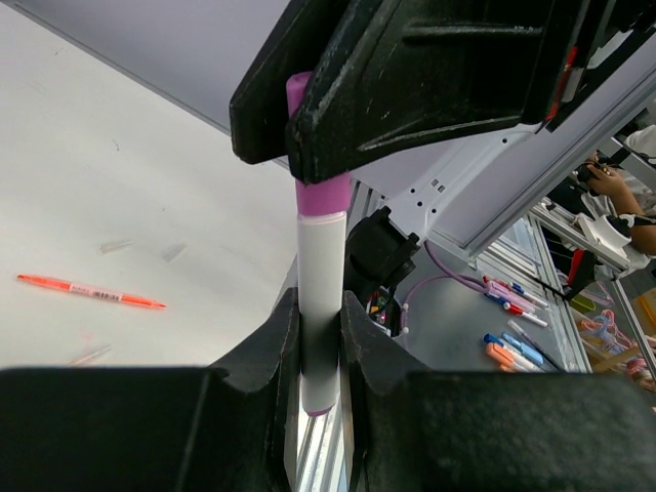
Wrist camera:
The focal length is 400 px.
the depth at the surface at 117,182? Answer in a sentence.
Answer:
The surface at 117,182 sits about 52.0 cm away.
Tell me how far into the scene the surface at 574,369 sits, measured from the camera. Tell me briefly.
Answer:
75.4 cm.
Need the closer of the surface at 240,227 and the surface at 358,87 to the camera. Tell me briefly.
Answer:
Going with the surface at 358,87.
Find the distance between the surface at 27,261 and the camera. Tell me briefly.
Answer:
39.7 cm or so.
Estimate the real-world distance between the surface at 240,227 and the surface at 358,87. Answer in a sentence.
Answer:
It's about 52.4 cm.
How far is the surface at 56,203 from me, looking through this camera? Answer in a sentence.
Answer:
It's about 45.7 cm away.
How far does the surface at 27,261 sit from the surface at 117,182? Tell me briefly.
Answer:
Just about 16.1 cm.
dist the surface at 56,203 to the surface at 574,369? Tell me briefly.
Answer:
~88.4 cm
